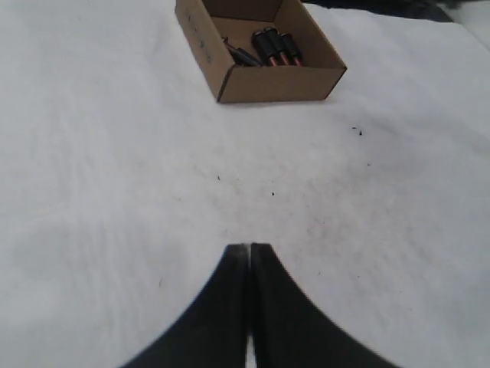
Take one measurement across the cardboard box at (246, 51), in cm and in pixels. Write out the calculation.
Physical size ~ 16.0 cm
Edge pixels: (192, 51), (334, 51)
Size in pixels = 334 - 192 = 142 px
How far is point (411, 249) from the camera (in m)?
0.36
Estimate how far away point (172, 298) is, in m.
0.26
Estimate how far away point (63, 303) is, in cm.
23.1
